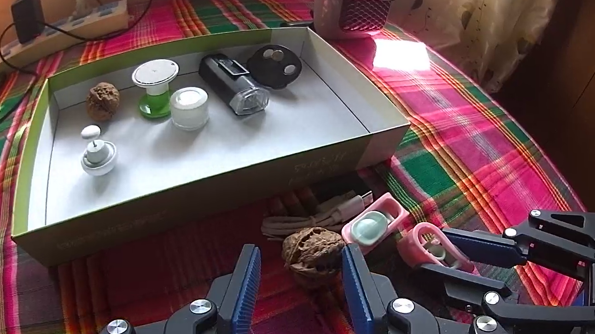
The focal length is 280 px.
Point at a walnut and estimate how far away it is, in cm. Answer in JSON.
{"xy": [312, 256], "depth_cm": 11.7}
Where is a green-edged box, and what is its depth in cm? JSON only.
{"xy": [208, 198], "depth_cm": 13.2}
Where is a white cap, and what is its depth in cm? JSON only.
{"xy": [189, 107], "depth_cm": 16.9}
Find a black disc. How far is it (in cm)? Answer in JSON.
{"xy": [277, 66], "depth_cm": 21.8}
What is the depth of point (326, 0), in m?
0.270
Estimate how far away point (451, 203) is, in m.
0.185
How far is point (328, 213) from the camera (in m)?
0.153
